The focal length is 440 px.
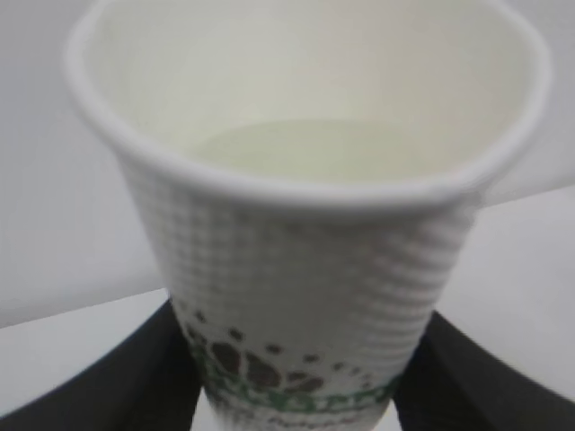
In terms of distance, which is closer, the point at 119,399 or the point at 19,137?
the point at 119,399

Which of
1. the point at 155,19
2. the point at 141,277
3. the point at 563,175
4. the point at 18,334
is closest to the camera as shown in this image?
the point at 155,19

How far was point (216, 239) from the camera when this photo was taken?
61 mm

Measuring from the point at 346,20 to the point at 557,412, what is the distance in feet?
0.310

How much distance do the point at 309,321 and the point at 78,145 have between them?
0.309m

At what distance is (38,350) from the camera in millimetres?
349

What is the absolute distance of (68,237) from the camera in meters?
0.368

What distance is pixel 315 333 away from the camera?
0.070 meters

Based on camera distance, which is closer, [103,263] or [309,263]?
[309,263]

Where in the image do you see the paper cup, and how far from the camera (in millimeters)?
[305,242], 58 millimeters

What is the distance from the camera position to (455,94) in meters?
0.100

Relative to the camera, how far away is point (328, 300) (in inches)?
2.56

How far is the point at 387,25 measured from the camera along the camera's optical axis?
0.360 ft

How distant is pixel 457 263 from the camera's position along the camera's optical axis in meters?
0.406

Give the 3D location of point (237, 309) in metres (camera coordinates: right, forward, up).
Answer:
(-0.008, 0.069, -0.017)

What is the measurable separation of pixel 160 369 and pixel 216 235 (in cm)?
3.7

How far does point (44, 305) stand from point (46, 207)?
0.345ft

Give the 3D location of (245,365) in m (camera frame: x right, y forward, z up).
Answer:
(-0.007, 0.078, -0.029)
